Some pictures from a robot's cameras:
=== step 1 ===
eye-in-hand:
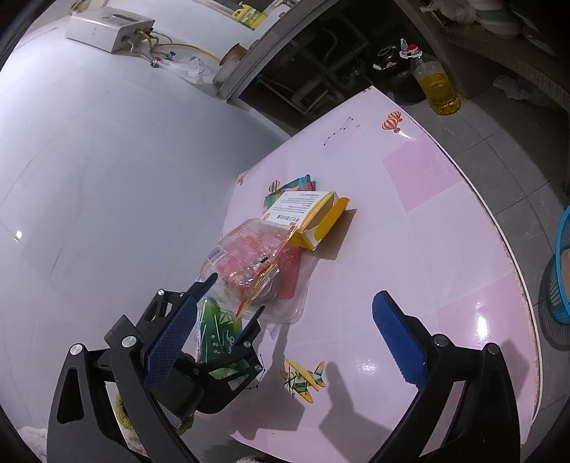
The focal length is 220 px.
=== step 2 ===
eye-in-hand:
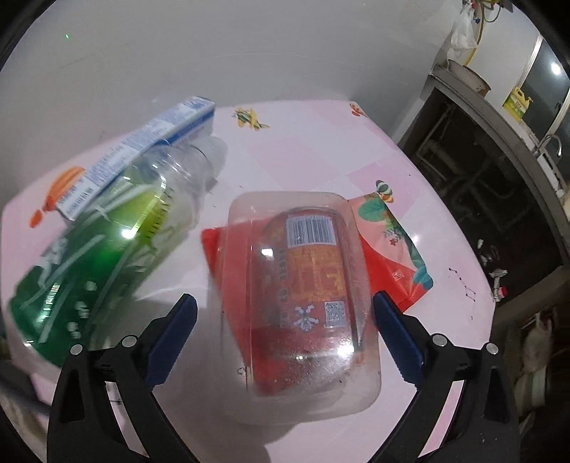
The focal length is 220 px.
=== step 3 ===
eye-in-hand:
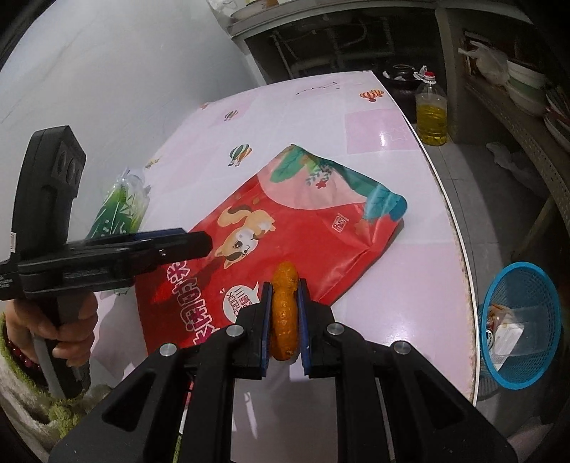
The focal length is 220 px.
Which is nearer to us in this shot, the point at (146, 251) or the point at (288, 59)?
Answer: The point at (146, 251).
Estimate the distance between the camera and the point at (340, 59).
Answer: Close to 100.0cm.
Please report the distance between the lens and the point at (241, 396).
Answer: Looks like 10.1cm.
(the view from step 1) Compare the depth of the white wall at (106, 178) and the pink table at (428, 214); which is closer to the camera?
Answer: The pink table, by the look of it.
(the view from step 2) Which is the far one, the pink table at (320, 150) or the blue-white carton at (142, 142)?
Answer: The pink table, it's more distant.
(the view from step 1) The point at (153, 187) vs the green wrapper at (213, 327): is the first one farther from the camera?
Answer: yes
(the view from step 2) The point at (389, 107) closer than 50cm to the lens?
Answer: no
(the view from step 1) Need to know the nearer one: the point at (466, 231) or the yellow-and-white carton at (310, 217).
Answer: Going with the point at (466, 231).
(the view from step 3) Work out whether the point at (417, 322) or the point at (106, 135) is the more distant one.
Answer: The more distant is the point at (106, 135).
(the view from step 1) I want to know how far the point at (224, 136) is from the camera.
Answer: Roughly 90.2cm.
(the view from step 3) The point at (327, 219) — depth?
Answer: 14.9cm.
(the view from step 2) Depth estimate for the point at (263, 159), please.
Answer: It's 26.0cm away.
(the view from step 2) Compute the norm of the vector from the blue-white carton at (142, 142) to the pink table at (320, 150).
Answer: 24.2cm or so.
